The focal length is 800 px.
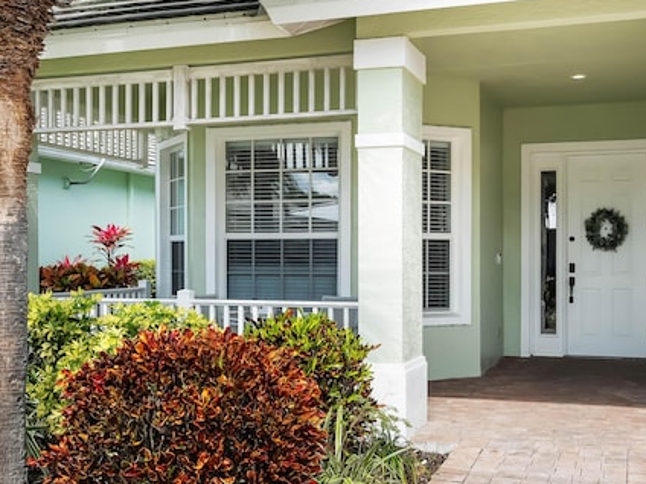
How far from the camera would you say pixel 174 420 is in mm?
3567

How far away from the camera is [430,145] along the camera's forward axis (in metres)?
8.48

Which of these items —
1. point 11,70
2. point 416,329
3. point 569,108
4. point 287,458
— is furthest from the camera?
point 569,108

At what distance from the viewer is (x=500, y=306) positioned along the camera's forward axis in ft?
32.8

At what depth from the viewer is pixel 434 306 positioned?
28.0 feet

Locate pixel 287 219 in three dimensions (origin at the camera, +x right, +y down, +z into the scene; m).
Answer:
(-0.38, -0.24, 8.60)

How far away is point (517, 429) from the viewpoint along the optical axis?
640 centimetres

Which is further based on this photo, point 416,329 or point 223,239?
point 223,239

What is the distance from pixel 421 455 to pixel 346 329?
1.08 m

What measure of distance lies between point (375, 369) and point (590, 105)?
5355 millimetres

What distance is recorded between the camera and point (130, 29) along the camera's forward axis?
23.4ft

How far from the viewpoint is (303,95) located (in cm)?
856

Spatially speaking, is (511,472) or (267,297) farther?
(267,297)

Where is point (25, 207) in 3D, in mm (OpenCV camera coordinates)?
(-1783, -205, 4806)

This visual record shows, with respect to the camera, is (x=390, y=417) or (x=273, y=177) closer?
(x=390, y=417)

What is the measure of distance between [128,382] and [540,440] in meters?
3.59

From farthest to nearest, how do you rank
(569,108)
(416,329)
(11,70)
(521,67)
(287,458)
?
(569,108) → (521,67) → (416,329) → (11,70) → (287,458)

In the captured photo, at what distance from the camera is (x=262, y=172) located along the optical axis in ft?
28.5

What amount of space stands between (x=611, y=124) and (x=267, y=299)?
4757 millimetres

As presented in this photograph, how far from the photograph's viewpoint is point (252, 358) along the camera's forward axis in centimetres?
389

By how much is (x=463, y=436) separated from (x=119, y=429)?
3.31 m

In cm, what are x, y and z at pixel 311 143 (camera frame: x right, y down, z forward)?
(-12, -105, 853)

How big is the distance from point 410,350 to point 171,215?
4.23m
